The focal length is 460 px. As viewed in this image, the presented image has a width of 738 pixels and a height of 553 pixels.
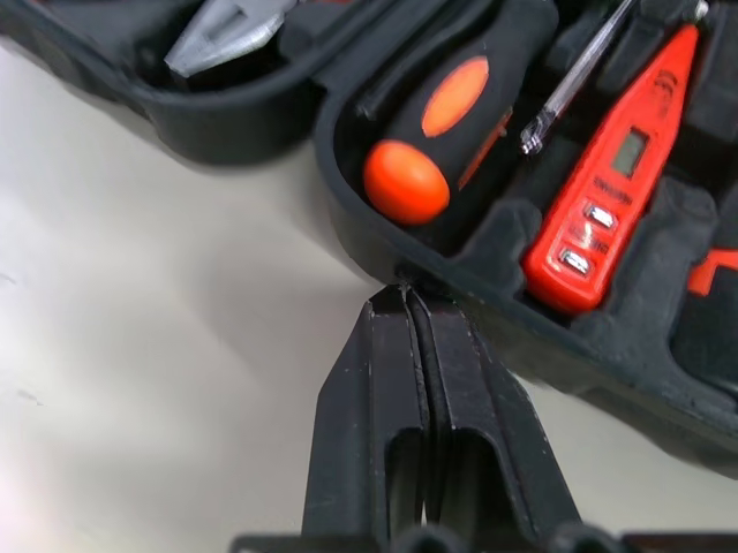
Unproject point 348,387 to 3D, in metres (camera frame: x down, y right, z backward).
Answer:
(0.016, -0.003, -0.067)

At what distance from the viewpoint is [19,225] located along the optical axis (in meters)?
0.116

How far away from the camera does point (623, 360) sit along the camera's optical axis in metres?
0.086

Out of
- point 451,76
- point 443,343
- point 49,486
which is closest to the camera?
point 443,343

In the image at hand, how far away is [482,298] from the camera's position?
87 millimetres

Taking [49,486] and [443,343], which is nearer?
[443,343]

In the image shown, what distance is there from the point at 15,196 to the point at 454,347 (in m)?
0.122

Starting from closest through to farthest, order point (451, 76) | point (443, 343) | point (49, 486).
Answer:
point (443, 343) < point (49, 486) < point (451, 76)

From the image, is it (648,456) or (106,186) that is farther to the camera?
(106,186)

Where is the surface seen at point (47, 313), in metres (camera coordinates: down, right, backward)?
(0.009, -0.077, -0.107)

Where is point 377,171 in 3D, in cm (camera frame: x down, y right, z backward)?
(-2.4, 0.2, -10.3)

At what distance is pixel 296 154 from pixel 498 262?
0.067 meters

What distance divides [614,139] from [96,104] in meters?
0.144

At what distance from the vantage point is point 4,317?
0.106 meters

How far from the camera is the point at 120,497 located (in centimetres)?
9.1

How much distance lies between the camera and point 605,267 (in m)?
0.097

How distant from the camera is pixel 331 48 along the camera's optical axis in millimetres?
110

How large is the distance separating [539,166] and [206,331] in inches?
3.59

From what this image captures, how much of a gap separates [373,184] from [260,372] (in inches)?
1.95

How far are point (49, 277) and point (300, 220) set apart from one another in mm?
63

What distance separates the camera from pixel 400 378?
0.209 ft

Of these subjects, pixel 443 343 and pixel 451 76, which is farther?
pixel 451 76

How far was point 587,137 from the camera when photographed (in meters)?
0.120
